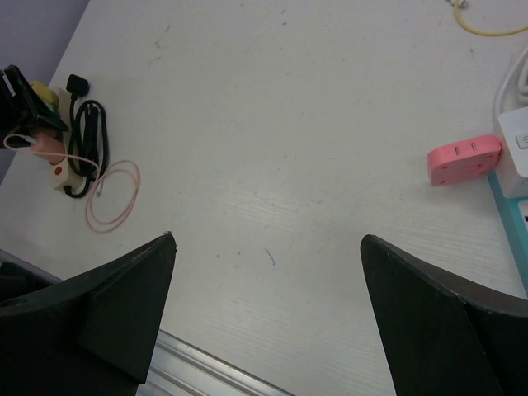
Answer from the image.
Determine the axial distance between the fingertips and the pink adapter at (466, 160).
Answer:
12.1 centimetres
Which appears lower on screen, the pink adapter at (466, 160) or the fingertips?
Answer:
the fingertips
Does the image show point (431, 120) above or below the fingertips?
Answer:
above
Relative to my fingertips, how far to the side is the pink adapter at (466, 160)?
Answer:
right by 16.7 centimetres
